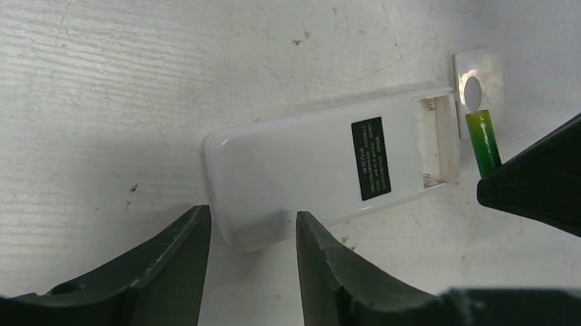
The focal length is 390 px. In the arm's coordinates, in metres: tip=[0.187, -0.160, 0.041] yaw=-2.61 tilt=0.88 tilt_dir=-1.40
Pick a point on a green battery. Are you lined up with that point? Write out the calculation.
Green battery: at (479, 120)
Going straight down, the gripper lands at: (242, 212)
Offset right in the picture ≈ 0.111 m
Offset up in the picture ≈ 0.040 m
Picture right, in the arm's axes = (cos(yaw), sin(yaw)) = (cos(-2.61), sin(-2.61)) = (-0.862, -0.507)
Picture up, in the arm's axes = (-sin(yaw), cos(yaw)) = (0.507, -0.862)
Move = offset right × picture right + offset up × picture up = 0.111 × (-0.862, -0.507) + 0.040 × (0.507, -0.862) = (-0.075, -0.091) m
New position = tip + move = (0.187, -0.160) + (-0.075, -0.091) = (0.112, -0.251) m
Length of the move = √((-0.075)² + (-0.091)²) = 0.118 m
Lined up (within 0.02 m)? 0.118 ≥ 0.02, so no
